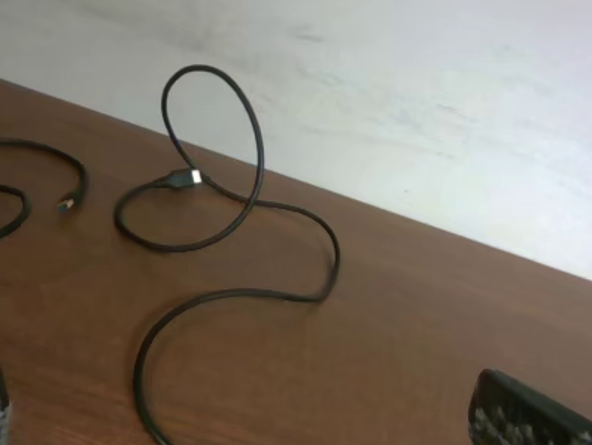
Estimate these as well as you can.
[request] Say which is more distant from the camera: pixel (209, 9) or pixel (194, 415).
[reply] pixel (209, 9)
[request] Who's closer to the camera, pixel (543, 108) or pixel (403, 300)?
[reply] pixel (403, 300)
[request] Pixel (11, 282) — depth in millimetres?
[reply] 321 mm
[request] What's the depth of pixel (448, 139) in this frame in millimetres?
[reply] 600 mm
